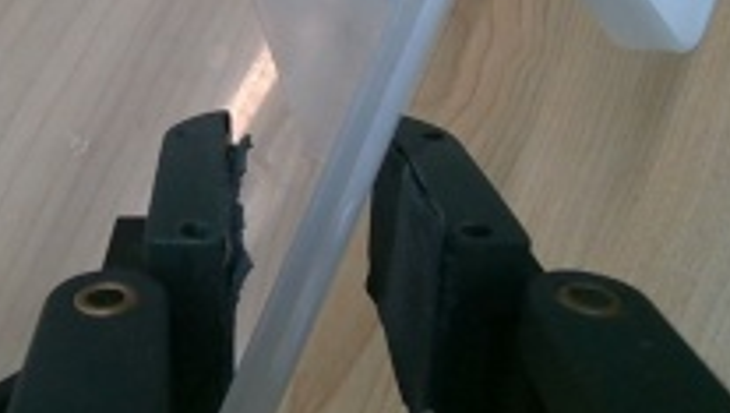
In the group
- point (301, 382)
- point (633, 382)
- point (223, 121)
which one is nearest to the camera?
point (633, 382)

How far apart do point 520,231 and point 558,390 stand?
1.8cm

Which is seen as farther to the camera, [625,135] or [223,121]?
[625,135]

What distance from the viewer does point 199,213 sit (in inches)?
3.21

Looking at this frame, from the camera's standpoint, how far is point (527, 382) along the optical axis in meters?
0.079

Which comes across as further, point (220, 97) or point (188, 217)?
point (220, 97)

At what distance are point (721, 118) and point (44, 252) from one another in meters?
0.154

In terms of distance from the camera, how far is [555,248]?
6.83 inches

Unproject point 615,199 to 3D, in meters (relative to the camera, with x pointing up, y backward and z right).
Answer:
(0.002, -0.176, 0.052)

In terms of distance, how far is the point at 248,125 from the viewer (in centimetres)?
17.9

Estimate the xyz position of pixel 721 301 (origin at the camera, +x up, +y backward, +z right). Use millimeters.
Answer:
(-19, -173, 70)

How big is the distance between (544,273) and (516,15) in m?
0.116

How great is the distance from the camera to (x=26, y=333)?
16.9 cm

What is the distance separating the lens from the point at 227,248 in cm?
7.9

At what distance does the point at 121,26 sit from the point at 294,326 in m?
0.124

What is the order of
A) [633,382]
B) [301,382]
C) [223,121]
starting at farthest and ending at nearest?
[301,382] > [223,121] > [633,382]

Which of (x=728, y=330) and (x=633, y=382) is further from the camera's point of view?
(x=728, y=330)

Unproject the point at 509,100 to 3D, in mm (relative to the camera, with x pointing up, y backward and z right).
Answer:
(24, -180, 32)

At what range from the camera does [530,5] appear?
0.603 ft

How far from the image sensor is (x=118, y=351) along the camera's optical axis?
2.55 inches

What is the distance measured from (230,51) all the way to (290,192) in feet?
0.125

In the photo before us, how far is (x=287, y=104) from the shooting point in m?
0.180

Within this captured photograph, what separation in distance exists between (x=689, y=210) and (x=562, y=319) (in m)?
0.114
